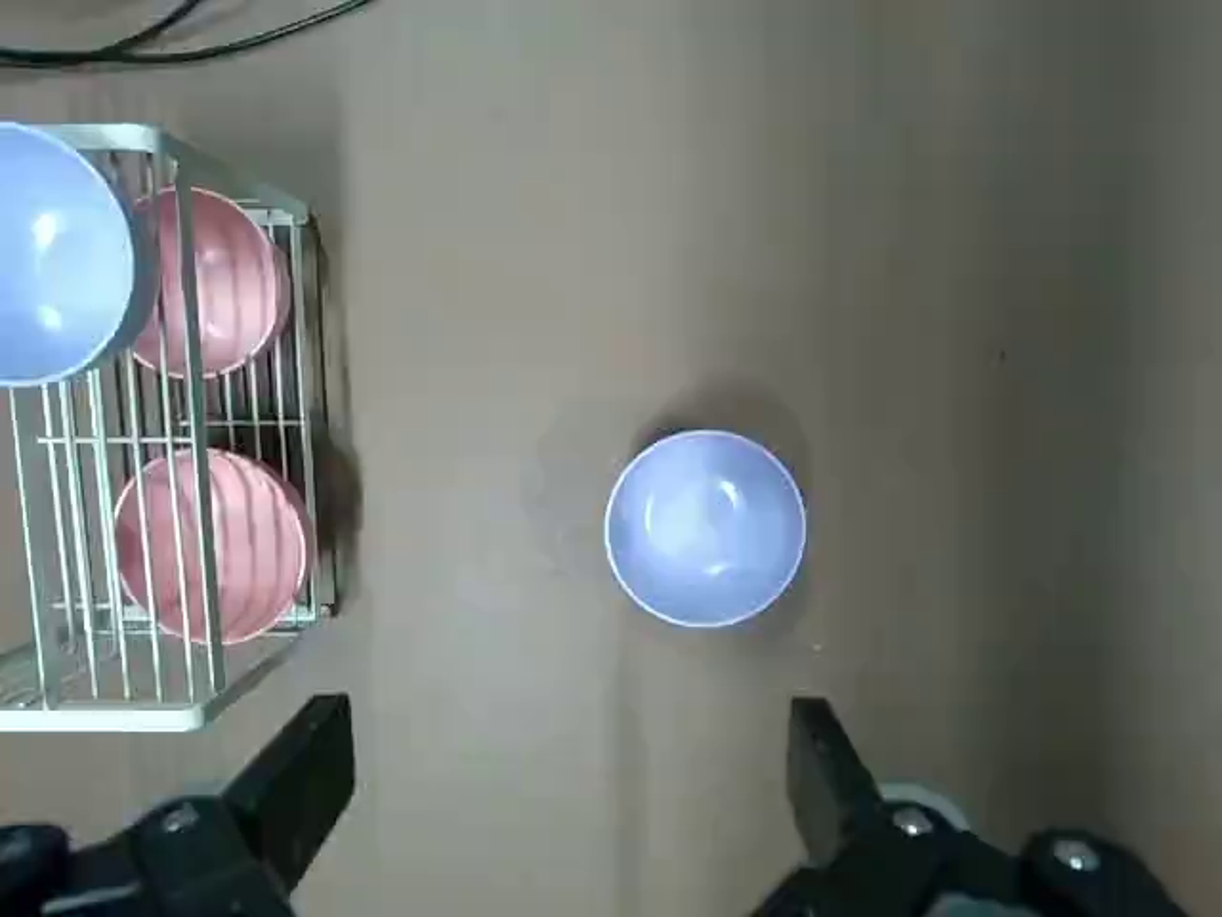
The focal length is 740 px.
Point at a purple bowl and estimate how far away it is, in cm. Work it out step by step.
Pixel: (703, 530)
Edges: (604, 529), (806, 529)
Apparent size = 806 - 604 = 202 px
Actual size ~ 13.8 cm
Distance from the camera = focal length * actual size / apparent size = 740 * 13.8 / 202 = 50.6 cm
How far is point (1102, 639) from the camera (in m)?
0.550
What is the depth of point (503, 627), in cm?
56.9
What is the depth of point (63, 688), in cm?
55.7
